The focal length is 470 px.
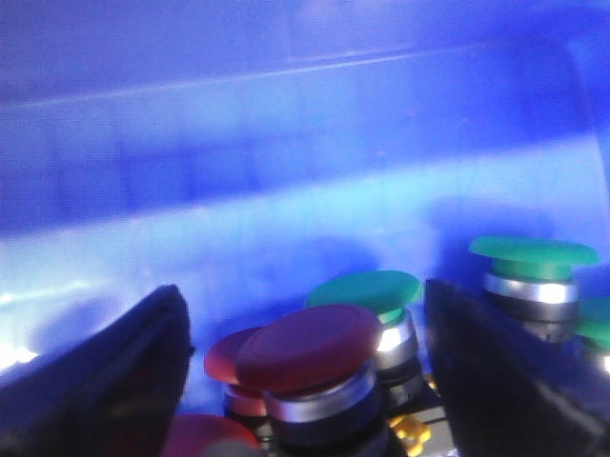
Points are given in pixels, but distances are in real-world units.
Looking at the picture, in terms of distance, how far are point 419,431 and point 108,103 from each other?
0.482ft

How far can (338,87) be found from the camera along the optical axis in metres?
0.18

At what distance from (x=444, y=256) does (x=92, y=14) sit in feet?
0.45

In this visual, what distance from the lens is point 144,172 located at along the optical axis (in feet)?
0.54

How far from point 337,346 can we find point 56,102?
0.407 ft

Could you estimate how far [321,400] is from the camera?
0.11m

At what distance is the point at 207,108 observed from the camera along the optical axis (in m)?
0.17

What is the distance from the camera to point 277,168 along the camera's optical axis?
0.563 ft

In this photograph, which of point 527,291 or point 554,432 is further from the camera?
point 527,291

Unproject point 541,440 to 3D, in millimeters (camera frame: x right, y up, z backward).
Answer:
(36, -35, -72)

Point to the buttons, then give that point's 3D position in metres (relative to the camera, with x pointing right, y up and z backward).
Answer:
[315,353], at (0.002, -0.035, -0.112)

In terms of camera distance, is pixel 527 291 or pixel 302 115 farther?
pixel 302 115

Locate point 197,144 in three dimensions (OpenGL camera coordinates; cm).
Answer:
(-3.9, 2.3, -16.8)

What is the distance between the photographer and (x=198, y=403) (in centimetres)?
16.1

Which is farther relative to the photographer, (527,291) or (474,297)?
(527,291)

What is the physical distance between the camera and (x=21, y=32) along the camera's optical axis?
11.4 cm

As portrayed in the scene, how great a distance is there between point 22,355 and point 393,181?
0.14 metres

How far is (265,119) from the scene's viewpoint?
0.564ft
